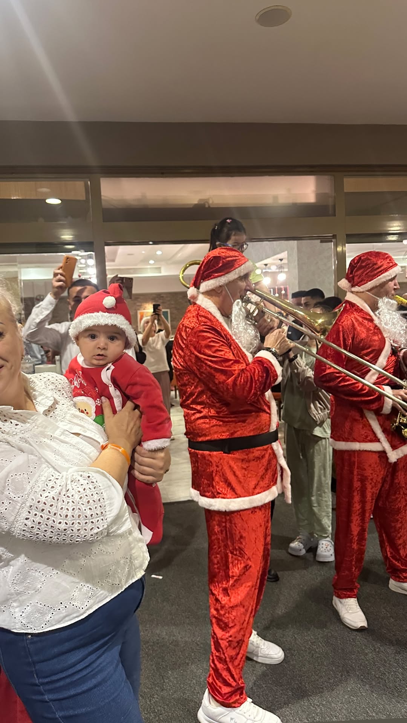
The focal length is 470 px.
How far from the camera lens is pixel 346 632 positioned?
2.22 m

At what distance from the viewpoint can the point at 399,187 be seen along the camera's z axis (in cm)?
403

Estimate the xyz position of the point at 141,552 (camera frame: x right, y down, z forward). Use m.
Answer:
(-0.15, 0.46, 1.12)

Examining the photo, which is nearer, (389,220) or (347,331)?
(347,331)

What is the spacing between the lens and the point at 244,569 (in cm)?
169

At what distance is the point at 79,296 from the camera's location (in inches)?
107

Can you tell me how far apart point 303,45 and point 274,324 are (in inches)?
69.2

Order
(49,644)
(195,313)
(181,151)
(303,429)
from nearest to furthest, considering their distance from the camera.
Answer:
(49,644) < (195,313) < (303,429) < (181,151)

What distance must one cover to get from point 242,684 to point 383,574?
54.4 inches

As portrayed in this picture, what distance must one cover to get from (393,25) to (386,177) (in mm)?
1633

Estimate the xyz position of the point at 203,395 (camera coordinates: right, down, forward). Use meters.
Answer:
(0.00, 0.12, 1.70)

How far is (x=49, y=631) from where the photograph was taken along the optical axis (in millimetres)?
941

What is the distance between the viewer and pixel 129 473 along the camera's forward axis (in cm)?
124

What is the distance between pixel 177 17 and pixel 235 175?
1509mm

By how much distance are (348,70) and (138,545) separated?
119 inches

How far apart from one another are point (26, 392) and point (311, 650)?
1.82 metres

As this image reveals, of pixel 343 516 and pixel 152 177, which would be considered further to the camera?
pixel 152 177

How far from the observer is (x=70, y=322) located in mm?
2953

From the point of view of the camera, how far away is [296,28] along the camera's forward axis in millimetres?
2436

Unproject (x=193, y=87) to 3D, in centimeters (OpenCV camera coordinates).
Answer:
(-6, -174, 297)

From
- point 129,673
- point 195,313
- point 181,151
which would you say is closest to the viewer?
point 129,673

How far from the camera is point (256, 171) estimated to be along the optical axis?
374 centimetres

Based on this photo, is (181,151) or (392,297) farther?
(181,151)
